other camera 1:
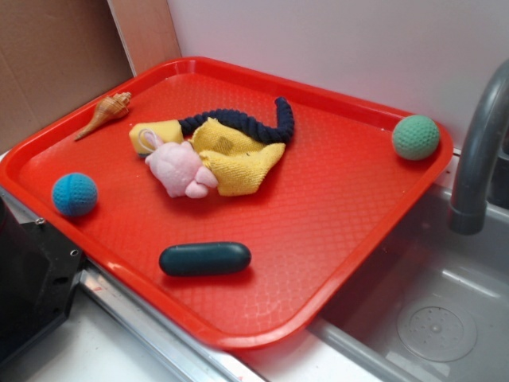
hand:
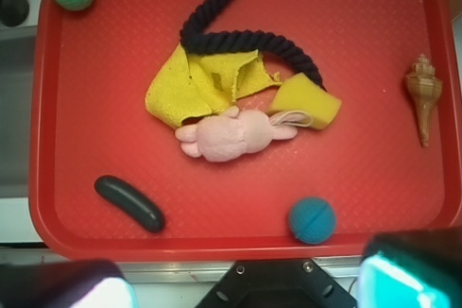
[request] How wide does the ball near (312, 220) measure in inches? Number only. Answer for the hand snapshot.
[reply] 1.6
